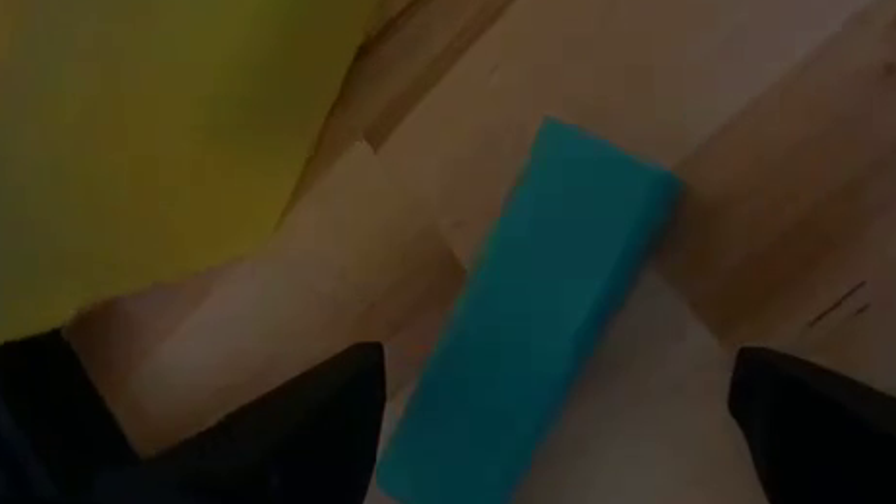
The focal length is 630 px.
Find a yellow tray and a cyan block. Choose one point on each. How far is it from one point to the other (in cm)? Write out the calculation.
Yellow tray: pixel (134, 101), depth ≈ 8.9 cm
Cyan block: pixel (530, 353), depth ≈ 10.6 cm
Gap across the image ≈ 6.9 cm
Depth gap = 10.6 - 8.9 = 1.7 cm
Straight-line distance = sqrt(gap across the image^2 + depth gap^2) = sqrt(6.9^2 + 1.7^2) = 7.1 cm
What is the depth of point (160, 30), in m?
0.09
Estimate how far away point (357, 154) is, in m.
0.13
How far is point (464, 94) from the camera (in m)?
0.12
